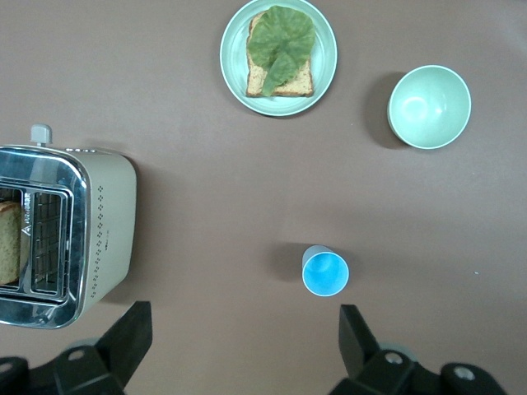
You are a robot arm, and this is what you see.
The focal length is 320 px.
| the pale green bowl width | 13.3cm |
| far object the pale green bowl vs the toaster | The pale green bowl |
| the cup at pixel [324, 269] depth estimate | 59.2cm |
